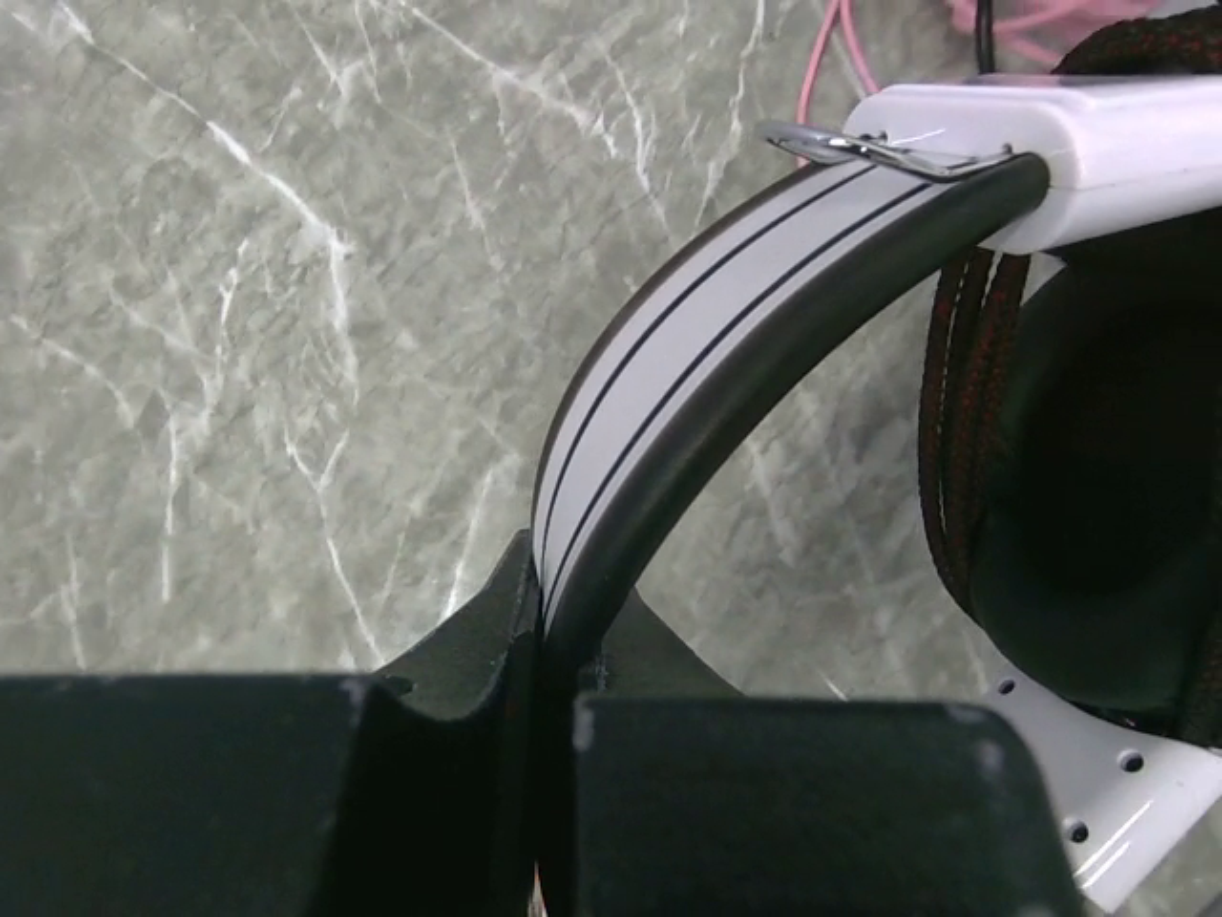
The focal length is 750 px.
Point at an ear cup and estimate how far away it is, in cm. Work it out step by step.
Position in the image: (1093, 593)
Endpoints: (990, 479), (1207, 499)
Size in pixels = √((1207 - 990)² + (499 - 479)²) = 218 px
Actual size ≈ 3.9 cm
Distance from the camera = focal length · actual size / size in pixels = 750 · 3.9 / 218 = 13.4 cm
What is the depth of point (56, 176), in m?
0.363
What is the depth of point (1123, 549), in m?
0.131
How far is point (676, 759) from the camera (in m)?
0.031
